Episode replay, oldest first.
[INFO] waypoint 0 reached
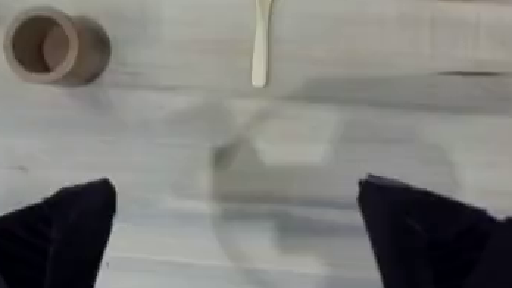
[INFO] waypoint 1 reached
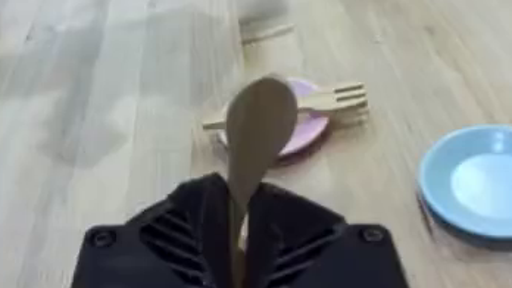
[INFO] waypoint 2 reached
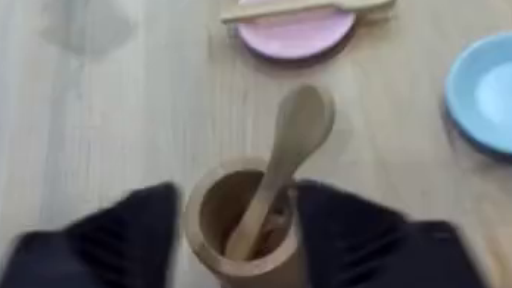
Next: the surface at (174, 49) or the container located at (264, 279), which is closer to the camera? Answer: container located at (264, 279)
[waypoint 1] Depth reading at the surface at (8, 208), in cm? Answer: 38.2
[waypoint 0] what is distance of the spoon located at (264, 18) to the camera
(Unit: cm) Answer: 44.8
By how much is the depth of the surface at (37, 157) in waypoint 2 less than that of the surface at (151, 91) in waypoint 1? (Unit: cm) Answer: 9.3
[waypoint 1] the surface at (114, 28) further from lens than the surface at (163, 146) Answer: yes
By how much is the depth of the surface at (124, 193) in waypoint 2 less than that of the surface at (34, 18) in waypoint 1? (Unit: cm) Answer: 26.6
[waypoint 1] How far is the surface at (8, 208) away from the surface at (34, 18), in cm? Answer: 29.0
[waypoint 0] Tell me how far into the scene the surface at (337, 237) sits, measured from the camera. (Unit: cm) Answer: 46.0
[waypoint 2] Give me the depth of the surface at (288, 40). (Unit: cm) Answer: 35.0
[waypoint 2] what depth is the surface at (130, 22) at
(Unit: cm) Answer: 39.3
